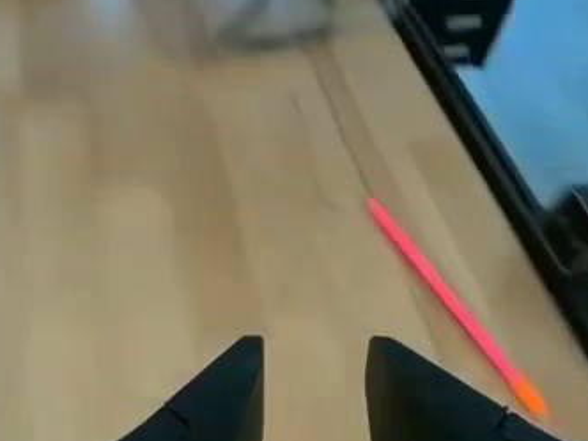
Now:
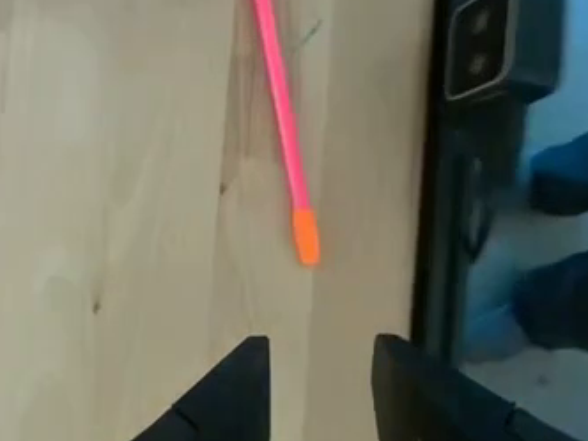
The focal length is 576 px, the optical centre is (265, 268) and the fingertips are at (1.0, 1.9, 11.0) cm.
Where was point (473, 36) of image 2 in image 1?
[564, 229]
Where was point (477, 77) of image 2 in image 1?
[580, 247]
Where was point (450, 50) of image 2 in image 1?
[548, 246]
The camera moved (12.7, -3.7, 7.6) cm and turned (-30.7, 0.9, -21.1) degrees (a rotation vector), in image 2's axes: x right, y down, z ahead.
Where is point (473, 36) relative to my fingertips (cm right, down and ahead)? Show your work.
In image 1: (564, 229)
Lens distortion: small
Without the rotation = (564, 229) rotated by (30.7, -0.9, 21.1) degrees = (649, 21)
Parallax in x = 649 − 473 = 176 px
Pixels from centre = 649 − 265 = 384 px
Depth = (focal length × move right − pixels from centre × move ahead) / parallax = (576 × 12.7 − 384 × 7.6) / 176 = (7315.2 − 2918.4) / 176 = 4396.8 / 176 = 25.0 cm
Right of the camera = (x − centre x) × depth / focal length = (473 − 265) × 25.0 / 576 = 9.0 cm
Down from the camera = (y − centre y) × depth / focal length = (36 − 268) × 25.0 / 576 = -10.1 cm
From the fingertips = (right, down, depth) − fingertips = (9.0, -10.1, 25.0) − (1.0, 1.9, 11.0) = (8.0, -12.0, 14.0) cm
Between the fingers? no
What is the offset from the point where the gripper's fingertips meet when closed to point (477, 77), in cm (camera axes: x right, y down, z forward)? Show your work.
In image 1: (580, 247)
Lens distortion: small
Without the rotation = (580, 247) rotated by (30.7, -0.9, 21.1) degrees = (650, 48)
Parallax in x = 650 − 477 = 173 px
Pixels from centre = 650 − 265 = 385 px
Depth = (focal length × move right − pixels from centre × move ahead) / parallax = (576 × 12.7 − 385 × 7.6) / 173 = (7315.2 − 2926) / 173 = 4389.2 / 173 = 25.4 cm
Right of the camera = (x − centre x) × depth / focal length = (477 − 265) × 25.4 / 576 = 9.3 cm
Down from the camera = (y − centre y) × depth / focal length = (77 − 268) × 25.4 / 576 = -8.4 cm
From the fingertips = (right, down, depth) − fingertips = (9.3, -8.4, 25.4) − (1.0, 1.9, 11.0) = (8.3, -10.3, 14.4) cm
Between the fingers? no
